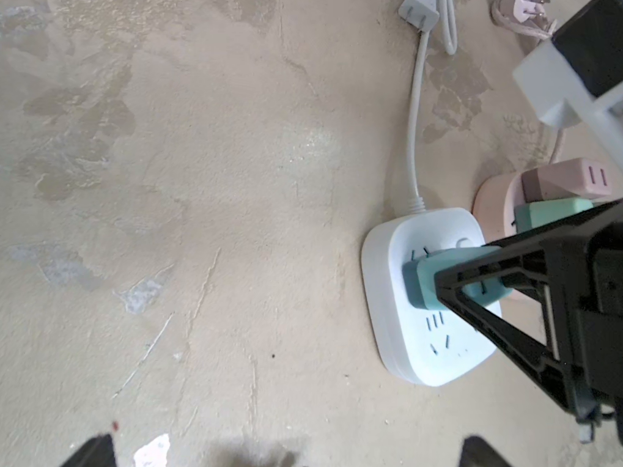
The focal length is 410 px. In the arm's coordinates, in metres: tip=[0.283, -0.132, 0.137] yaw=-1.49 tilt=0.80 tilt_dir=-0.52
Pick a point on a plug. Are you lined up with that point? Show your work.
Plug: at (419, 7)
Going straight down, the gripper lands at: (153, 328)
Gap right in the picture ≈ 0.202 m
Gap up in the picture ≈ 0.220 m
Picture right, in the arm's axes = (cos(yaw), sin(yaw)) = (cos(-1.49), sin(-1.49)) = (0.081, -0.997)
Picture up, in the arm's axes = (-sin(yaw), cos(yaw)) = (0.997, 0.081)
Move = gap right × picture right + gap up × picture up = 0.202 × (0.081, -0.997) + 0.220 × (0.997, 0.081) = (0.236, -0.184) m
Goal = tip + move = (0.283, -0.132) + (0.236, -0.184) = (0.519, -0.316) m
Length of the move = √(0.236² + (-0.184)²) = 0.299 m
Lined up (within 0.02 m)? 0.299 ≥ 0.02, so no
